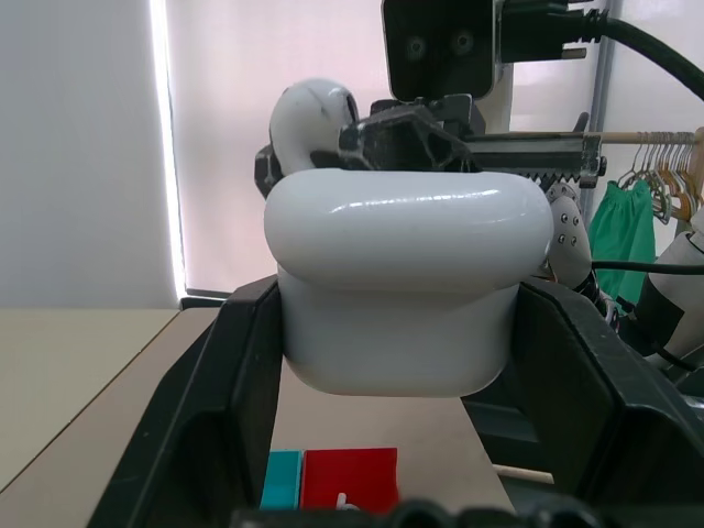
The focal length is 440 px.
Prompt: In this photo, does the spot at x=529, y=250 lie less than 12 cm from the point the shot was taken from?
Options: No | Yes
Response: Yes

Prompt: In this photo, does the spot at x=424, y=274 lie less than 6 cm from the point the shot was taken from?
Options: Yes | No
Response: No

Prompt: In this photo, does the spot at x=591, y=342 lie less than 9.4 cm from the point the shot was taken from?
Options: No | Yes
Response: Yes

Prompt: In this photo, does the spot at x=554, y=339 lie less than 3 cm from the point the shot was taken from?
Options: Yes | No
Response: No

Prompt: In this photo, does the spot at x=408, y=286 lie less than 3.4 cm from the point the shot was taken from?
Options: Yes | No
Response: No

